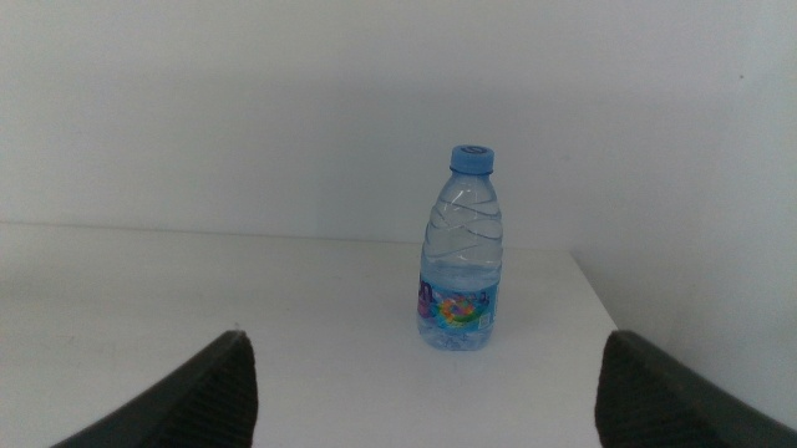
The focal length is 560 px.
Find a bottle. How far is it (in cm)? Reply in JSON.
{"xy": [463, 250], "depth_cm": 43.6}
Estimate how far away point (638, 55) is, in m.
0.581
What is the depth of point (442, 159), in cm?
62.7
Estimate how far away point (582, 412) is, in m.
0.419
